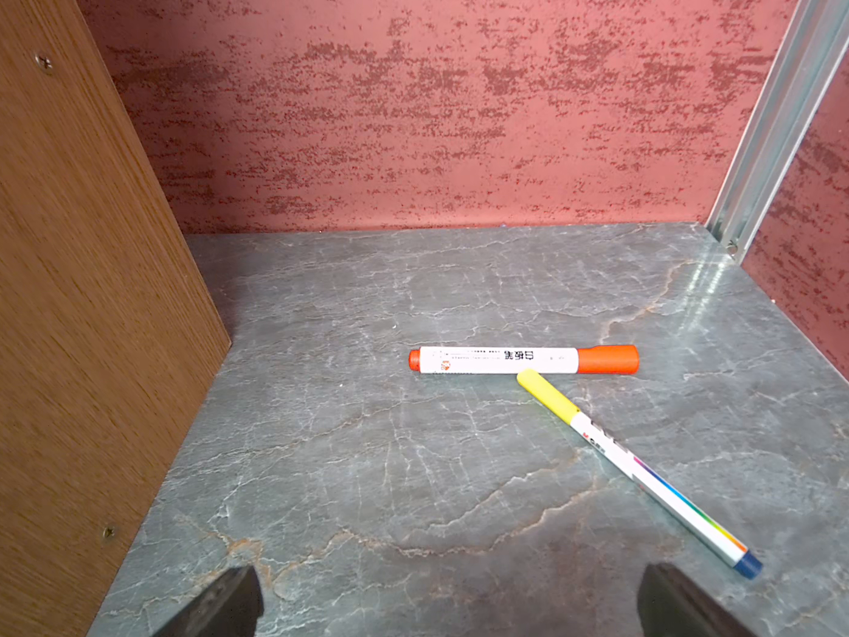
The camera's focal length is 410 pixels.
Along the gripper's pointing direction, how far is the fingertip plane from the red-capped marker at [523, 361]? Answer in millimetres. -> Roughly 166 millimetres.
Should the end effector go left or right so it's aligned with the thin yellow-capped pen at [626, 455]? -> Right.
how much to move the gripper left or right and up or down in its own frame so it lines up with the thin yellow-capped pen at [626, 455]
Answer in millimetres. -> Right 94 millimetres, then down 50 millimetres.
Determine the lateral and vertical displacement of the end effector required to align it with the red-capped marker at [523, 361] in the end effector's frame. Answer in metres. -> Right 0.048 metres, then down 0.029 metres.
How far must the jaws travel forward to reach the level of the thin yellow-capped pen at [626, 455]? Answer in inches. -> Roughly 4.2 inches.
